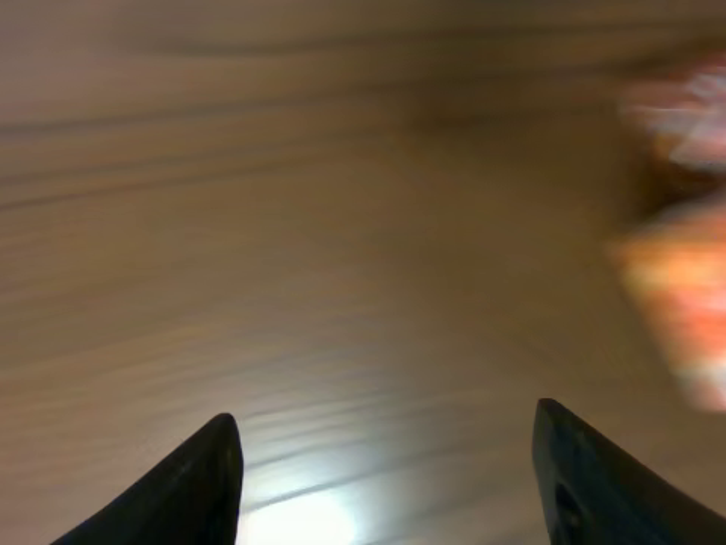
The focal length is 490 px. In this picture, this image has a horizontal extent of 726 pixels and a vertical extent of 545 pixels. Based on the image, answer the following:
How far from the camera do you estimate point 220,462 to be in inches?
3.07

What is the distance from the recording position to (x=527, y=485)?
20.5 centimetres

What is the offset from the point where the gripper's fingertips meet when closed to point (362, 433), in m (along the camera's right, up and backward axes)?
(-0.002, -0.035, -0.117)

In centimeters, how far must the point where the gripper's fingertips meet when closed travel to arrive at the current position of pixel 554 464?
3.4

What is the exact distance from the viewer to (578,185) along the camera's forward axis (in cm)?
19.6

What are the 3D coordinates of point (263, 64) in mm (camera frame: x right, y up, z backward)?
(-41, 87, -206)

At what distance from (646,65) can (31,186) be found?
266mm

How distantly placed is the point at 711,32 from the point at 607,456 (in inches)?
7.76

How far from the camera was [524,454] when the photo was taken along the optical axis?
0.672 feet

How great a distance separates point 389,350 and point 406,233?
0.163 ft

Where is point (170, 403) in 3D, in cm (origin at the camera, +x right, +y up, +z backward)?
(-8.6, -5.8, -22.0)

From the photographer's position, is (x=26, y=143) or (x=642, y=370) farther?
(x=26, y=143)

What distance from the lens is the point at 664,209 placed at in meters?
0.193

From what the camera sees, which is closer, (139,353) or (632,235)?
(632,235)

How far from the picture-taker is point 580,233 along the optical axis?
0.197m

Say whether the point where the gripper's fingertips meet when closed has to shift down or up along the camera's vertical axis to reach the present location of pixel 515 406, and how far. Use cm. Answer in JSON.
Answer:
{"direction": "down", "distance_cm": 2.2}

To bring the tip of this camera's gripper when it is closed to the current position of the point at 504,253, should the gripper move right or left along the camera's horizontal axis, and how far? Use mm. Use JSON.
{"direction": "right", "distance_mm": 56}

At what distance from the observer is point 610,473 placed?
6.5cm

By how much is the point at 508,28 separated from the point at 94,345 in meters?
0.224

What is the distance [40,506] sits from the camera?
22.9cm

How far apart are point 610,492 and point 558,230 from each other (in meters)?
0.152

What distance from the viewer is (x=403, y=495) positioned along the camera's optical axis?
0.211 metres

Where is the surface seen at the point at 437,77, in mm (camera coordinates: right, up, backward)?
(31, 80, -199)

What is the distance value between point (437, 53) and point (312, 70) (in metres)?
0.052

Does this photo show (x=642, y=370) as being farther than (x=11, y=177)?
No
